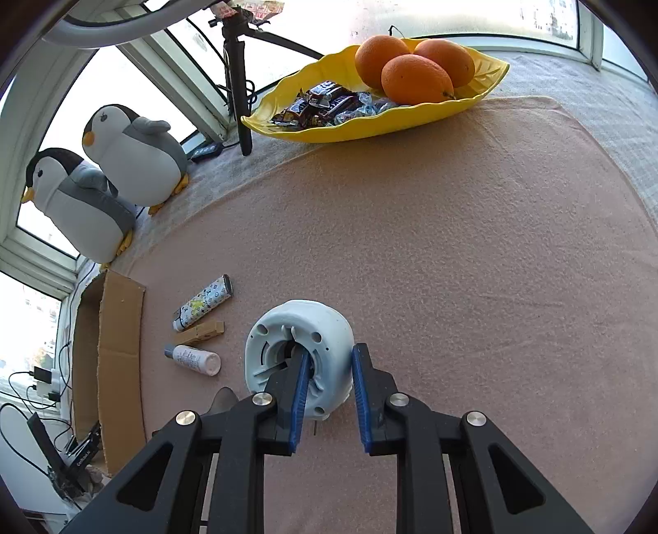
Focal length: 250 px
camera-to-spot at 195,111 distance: 27 centimetres
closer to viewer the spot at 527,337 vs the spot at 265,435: The spot at 265,435
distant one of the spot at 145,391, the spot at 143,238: The spot at 143,238
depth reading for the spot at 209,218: 27 centimetres
